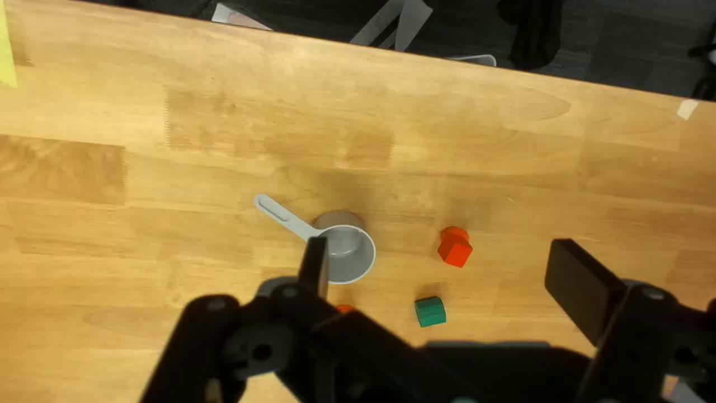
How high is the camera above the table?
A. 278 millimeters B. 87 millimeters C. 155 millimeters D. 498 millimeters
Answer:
D
